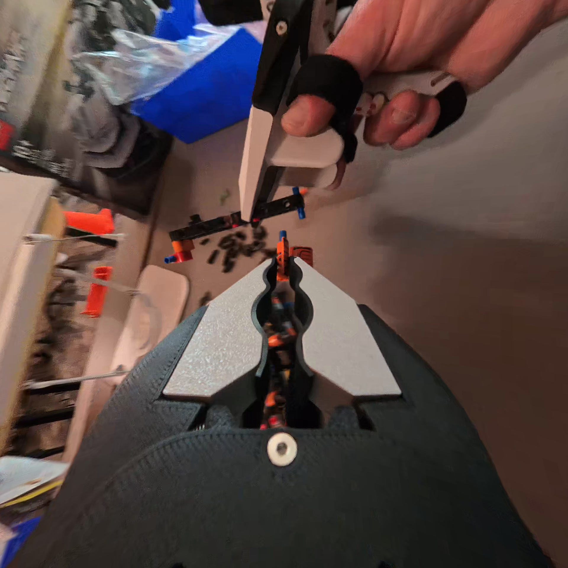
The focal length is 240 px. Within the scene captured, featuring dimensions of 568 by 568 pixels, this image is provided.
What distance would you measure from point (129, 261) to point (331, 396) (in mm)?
594

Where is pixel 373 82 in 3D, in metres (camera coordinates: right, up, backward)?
(0.057, 0.127, -0.150)

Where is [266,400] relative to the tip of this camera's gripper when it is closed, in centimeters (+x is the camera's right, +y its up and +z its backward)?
(-1.7, -12.7, -7.6)

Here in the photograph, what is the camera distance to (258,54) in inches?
10.80

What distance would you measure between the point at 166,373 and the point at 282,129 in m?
0.149

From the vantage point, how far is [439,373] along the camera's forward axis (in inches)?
7.00

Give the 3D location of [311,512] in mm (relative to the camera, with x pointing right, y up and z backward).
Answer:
(5, -39, -41)

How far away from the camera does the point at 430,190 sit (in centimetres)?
20.7

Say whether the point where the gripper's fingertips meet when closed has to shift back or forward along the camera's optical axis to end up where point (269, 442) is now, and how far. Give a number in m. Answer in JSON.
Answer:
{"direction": "back", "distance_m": 0.101}

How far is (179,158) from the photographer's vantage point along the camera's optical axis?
497 mm

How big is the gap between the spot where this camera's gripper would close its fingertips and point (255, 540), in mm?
127

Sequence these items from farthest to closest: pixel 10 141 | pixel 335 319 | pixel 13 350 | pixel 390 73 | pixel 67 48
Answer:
pixel 67 48 > pixel 10 141 > pixel 13 350 > pixel 390 73 > pixel 335 319

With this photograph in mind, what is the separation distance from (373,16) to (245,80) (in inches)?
10.16

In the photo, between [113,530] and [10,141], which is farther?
[10,141]

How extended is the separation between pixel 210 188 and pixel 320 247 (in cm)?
25.3

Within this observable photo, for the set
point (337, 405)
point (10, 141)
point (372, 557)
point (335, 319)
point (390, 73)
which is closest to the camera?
point (372, 557)

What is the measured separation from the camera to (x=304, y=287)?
0.105 meters

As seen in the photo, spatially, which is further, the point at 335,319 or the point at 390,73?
the point at 390,73

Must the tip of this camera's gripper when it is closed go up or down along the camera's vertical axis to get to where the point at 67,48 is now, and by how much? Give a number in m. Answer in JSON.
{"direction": "up", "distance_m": 0.365}

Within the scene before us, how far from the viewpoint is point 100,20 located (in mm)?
410

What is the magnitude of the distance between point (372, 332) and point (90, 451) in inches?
3.20

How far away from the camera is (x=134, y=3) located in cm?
44.2

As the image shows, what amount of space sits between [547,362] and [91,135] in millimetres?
660

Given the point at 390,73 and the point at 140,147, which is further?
the point at 140,147

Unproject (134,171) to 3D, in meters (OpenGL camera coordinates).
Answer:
(-0.308, 0.231, -0.490)

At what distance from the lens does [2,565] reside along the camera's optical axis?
0.318 meters

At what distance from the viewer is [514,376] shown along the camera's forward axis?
155 millimetres
